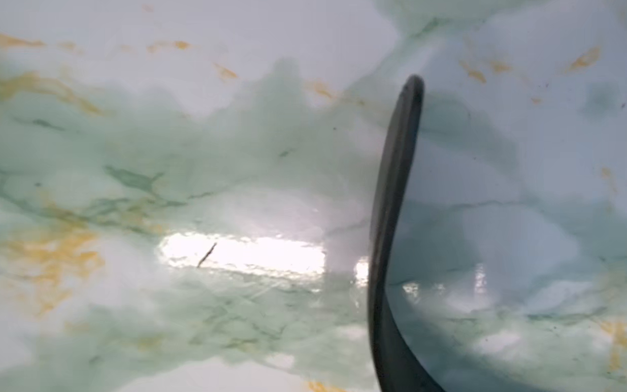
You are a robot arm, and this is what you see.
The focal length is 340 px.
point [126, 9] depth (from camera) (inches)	4.1
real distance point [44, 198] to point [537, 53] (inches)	5.8
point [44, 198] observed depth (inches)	4.9
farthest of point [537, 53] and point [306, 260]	point [306, 260]
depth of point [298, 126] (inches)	4.0
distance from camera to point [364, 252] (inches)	4.3
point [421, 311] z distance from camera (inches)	4.4
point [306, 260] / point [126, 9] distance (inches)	3.0
